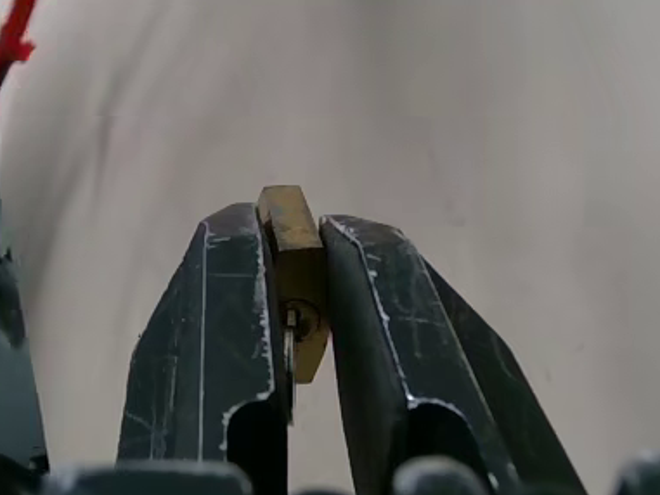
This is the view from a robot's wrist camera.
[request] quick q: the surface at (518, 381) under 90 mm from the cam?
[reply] yep
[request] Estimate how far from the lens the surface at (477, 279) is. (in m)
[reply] 0.17 m
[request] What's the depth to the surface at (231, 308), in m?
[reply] 0.07 m
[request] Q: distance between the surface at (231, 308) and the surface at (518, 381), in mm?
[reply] 29 mm
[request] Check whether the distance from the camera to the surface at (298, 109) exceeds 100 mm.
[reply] yep
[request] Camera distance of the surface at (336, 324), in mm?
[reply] 90 mm
